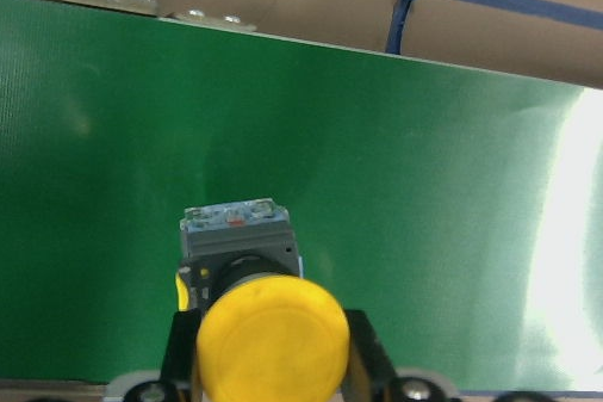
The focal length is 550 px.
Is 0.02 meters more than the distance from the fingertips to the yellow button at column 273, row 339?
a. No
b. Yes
a
